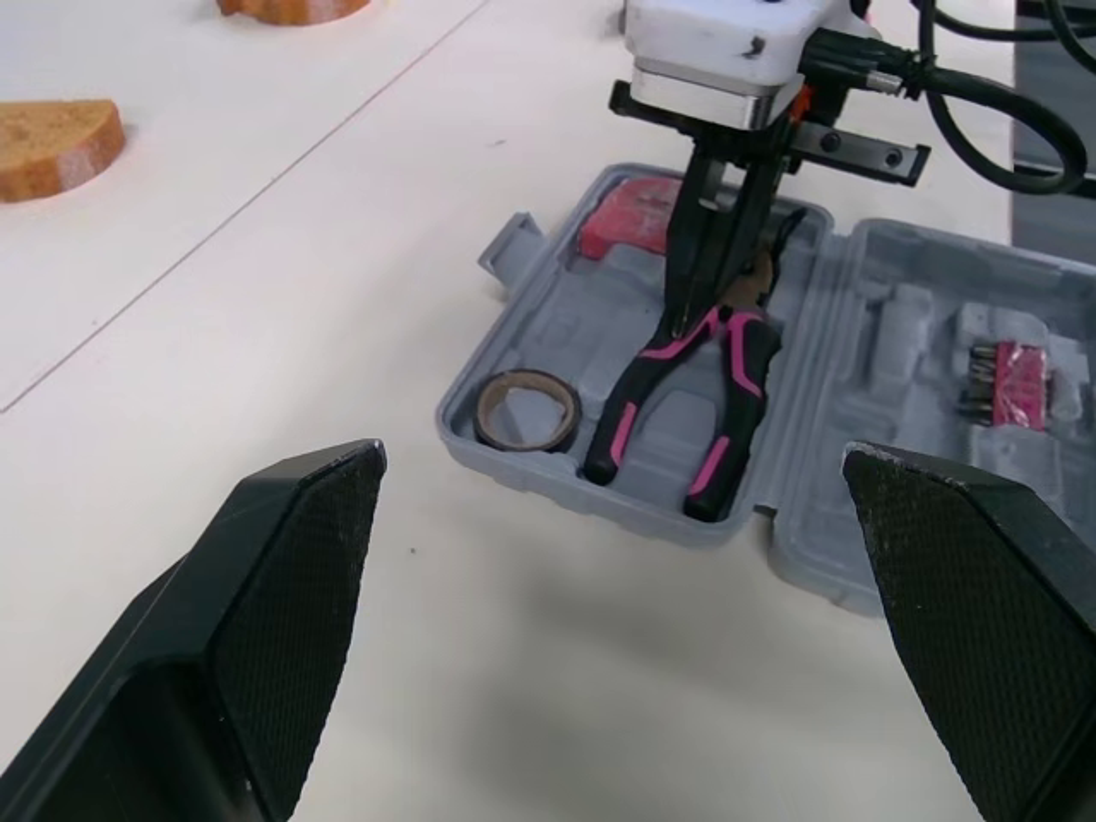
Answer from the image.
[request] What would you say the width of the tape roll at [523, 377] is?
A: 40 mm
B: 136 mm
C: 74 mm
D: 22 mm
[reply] A: 40 mm
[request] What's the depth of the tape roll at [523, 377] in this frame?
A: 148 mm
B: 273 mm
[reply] B: 273 mm
